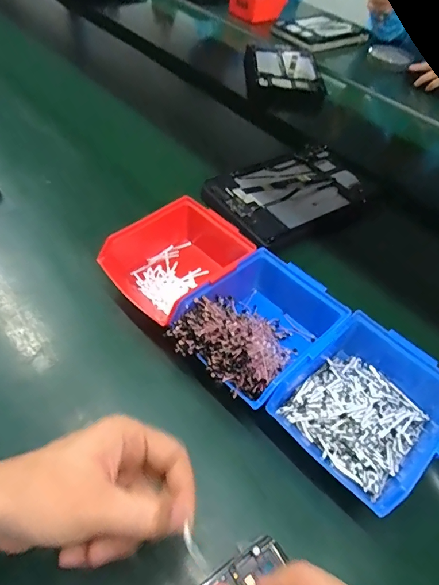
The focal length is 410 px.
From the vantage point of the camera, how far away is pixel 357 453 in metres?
0.35

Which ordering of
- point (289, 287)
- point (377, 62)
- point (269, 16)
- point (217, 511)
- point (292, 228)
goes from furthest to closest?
point (269, 16), point (377, 62), point (292, 228), point (289, 287), point (217, 511)

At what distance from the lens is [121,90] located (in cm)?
155.2

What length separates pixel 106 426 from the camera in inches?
10.23

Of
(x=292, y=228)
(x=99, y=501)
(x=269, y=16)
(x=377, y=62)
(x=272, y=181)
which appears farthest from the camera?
(x=269, y=16)

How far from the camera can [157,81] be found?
4.983 ft

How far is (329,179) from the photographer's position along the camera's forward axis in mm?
636

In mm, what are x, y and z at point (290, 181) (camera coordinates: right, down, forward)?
(109, -170, 628)

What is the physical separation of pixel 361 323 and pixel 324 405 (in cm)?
8.6

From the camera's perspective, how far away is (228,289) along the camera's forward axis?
1.443 feet

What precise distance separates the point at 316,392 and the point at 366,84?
97.4 cm

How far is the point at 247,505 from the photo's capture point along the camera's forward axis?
36.2cm

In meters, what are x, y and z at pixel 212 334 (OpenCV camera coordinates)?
(-0.006, 0.040, 0.390)

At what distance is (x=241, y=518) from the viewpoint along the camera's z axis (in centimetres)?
35.8

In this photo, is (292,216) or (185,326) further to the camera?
(292,216)

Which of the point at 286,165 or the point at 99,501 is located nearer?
the point at 99,501

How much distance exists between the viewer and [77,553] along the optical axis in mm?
236

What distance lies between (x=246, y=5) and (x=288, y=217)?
908mm

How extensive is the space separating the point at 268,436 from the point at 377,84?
3.316 ft

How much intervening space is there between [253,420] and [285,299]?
148 mm

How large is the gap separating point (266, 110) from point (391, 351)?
659 mm

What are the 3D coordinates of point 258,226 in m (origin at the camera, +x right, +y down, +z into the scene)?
(0.052, -0.087, 0.541)

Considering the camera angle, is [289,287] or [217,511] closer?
[217,511]
